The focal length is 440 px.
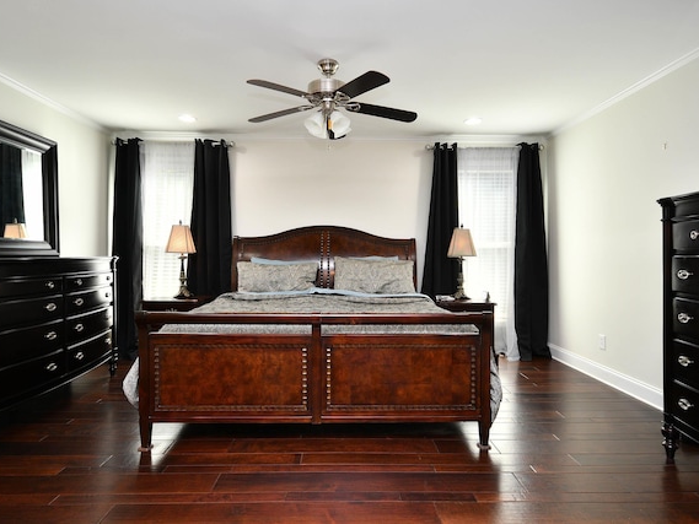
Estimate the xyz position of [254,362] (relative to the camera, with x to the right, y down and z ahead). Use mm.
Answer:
(-524, 557, 2437)

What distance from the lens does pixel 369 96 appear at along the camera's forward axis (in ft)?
12.0

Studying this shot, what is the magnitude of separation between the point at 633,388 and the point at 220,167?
13.9 feet

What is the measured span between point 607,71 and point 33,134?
14.4 ft

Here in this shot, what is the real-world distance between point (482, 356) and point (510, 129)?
3.04m

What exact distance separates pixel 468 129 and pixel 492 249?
1.32 metres

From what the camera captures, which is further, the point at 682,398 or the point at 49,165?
the point at 49,165

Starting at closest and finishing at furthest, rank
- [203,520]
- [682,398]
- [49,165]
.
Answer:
[203,520] < [682,398] < [49,165]

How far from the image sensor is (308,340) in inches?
96.9

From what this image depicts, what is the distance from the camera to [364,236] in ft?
15.7

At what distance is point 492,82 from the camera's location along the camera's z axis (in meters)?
3.44

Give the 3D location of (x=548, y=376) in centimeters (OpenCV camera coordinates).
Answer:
(180, 104, 409)

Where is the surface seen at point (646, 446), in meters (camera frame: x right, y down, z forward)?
(1.70, 1.06, 2.60)

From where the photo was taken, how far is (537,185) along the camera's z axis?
16.0 feet

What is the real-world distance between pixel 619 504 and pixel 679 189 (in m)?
2.20

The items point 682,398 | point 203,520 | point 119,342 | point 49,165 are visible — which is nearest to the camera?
point 203,520

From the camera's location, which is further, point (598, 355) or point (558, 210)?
point (558, 210)

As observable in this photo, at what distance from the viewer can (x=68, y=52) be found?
2.83 m

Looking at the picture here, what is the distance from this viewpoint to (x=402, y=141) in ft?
16.2

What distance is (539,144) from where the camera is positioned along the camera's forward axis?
4.96 m

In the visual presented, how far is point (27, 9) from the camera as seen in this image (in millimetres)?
2326

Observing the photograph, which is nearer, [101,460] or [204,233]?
[101,460]

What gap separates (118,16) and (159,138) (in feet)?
8.14
